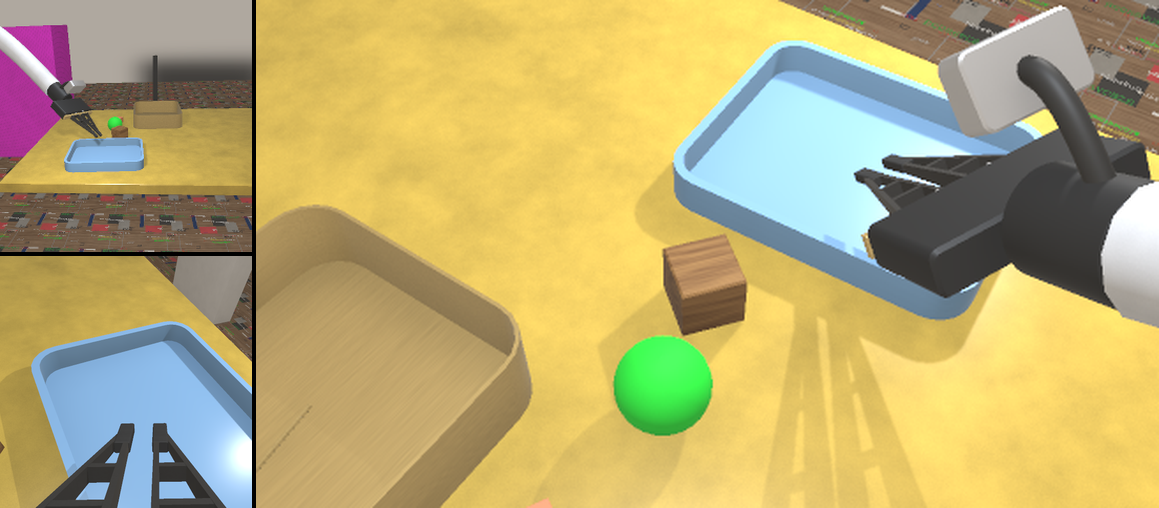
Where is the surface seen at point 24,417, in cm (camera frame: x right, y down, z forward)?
(-8.9, 3.2, 22.6)

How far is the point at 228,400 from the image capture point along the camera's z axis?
240 mm

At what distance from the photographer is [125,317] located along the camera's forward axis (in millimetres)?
341

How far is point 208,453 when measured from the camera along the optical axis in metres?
0.200

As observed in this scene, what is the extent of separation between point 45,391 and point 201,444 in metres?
0.145

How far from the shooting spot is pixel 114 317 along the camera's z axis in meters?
0.338

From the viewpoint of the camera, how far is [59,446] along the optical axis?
0.177 meters

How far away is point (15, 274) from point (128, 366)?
26.8 centimetres

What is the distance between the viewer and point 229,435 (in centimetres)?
21.2

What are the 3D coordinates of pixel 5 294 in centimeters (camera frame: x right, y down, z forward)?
(-16.6, -12.4, 36.1)

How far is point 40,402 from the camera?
23.8 cm

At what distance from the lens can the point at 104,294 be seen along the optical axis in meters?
0.380

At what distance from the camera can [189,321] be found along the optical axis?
343mm

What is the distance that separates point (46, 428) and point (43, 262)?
0.338 meters

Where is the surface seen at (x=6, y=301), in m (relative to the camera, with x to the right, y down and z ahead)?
(-0.160, -0.110, 0.349)
